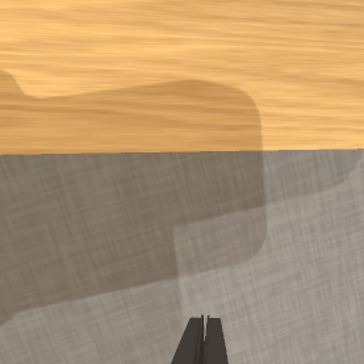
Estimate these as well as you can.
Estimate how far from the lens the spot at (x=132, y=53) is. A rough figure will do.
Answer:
about 6 in
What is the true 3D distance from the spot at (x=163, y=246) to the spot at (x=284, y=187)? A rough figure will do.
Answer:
about 2 in
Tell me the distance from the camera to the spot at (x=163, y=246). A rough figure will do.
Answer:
about 7 in
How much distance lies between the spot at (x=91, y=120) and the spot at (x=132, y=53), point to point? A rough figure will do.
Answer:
about 1 in
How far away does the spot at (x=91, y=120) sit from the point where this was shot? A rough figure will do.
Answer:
about 6 in
